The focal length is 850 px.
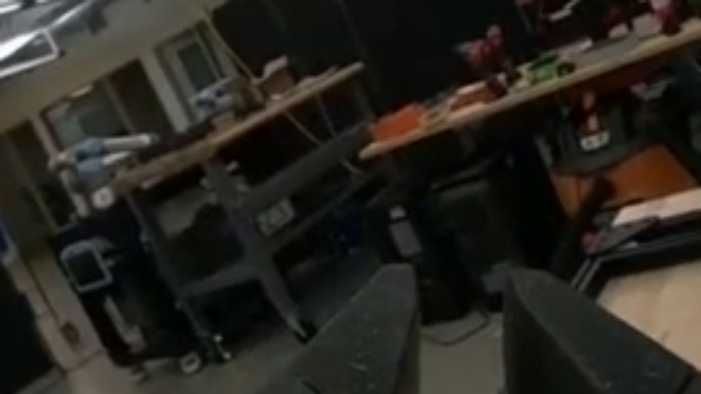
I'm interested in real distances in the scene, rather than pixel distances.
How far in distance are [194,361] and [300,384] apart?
4611 mm

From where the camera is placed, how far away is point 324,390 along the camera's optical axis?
0.235 feet

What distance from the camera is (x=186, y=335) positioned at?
4.542 meters

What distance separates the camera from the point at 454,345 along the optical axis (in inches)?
125.40

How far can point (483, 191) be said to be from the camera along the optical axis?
3.193 meters

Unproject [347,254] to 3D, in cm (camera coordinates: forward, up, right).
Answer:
(485.0, -32.3, -0.8)

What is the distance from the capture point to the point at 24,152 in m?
5.594

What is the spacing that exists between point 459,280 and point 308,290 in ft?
4.719

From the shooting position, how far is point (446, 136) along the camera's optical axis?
353.4 cm

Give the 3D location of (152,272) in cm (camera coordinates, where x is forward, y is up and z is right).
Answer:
(451.3, -39.3, -103.3)

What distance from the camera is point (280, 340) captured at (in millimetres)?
4253

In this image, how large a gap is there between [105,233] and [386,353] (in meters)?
4.601

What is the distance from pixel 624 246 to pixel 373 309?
0.764m

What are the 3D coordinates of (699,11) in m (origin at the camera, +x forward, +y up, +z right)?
(2.935, 0.664, 1.255)

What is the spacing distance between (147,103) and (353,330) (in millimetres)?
5685

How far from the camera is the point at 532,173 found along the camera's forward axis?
332.7 cm

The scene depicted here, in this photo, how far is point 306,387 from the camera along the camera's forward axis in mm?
73
